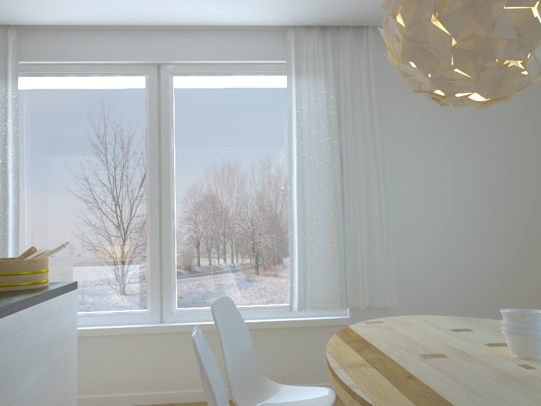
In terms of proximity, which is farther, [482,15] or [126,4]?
[126,4]

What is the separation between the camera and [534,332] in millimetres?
1908

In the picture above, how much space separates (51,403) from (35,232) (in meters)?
1.84

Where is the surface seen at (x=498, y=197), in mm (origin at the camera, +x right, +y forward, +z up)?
(1745, 4300, 45)

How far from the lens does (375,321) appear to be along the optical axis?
279 centimetres

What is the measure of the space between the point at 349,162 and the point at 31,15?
8.06 feet

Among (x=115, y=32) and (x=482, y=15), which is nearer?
(x=482, y=15)

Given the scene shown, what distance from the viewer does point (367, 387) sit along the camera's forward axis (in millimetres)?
1654

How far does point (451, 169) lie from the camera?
4281 mm

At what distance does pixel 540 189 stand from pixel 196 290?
2.73 metres

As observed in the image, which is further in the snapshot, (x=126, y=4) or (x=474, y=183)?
(x=474, y=183)

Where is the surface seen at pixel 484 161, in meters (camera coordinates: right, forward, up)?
(1.65, 4.31, 0.32)

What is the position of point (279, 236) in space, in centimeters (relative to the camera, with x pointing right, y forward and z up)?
(6, 423, -25)

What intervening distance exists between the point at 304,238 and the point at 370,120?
39.9 inches

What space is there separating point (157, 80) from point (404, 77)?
8.74 ft

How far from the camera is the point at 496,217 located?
14.1 feet

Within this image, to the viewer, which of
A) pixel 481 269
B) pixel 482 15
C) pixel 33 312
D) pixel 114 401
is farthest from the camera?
pixel 481 269

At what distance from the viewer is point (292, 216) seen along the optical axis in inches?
162

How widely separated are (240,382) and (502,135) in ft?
9.78

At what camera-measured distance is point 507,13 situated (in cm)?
165

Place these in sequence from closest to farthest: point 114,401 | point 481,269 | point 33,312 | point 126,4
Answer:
point 33,312, point 126,4, point 114,401, point 481,269

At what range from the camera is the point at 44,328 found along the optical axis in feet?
8.01

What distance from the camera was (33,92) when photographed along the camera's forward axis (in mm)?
4134
